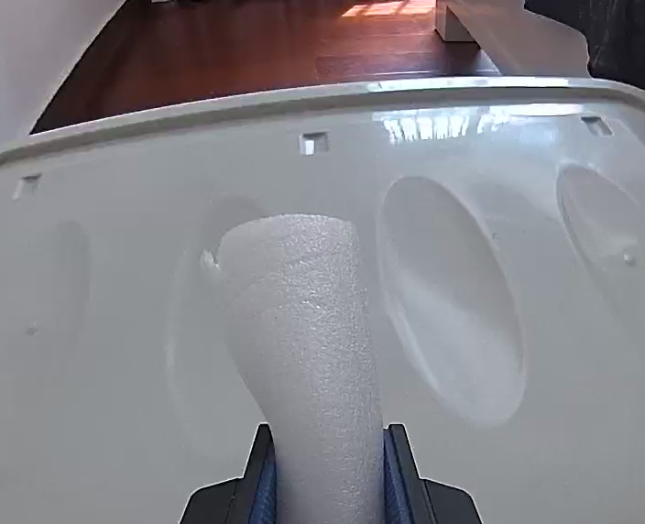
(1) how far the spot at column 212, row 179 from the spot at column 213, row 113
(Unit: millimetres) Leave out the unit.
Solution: 84
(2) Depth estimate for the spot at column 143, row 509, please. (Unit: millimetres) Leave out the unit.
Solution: 211
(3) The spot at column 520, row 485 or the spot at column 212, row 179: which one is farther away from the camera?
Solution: spot at column 212, row 179
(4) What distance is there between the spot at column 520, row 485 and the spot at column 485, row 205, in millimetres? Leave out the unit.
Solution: 184
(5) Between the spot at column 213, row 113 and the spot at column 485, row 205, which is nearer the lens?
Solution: spot at column 485, row 205
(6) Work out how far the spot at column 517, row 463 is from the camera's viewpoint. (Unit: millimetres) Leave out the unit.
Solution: 216
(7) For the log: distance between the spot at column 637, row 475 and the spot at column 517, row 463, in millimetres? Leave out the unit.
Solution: 56
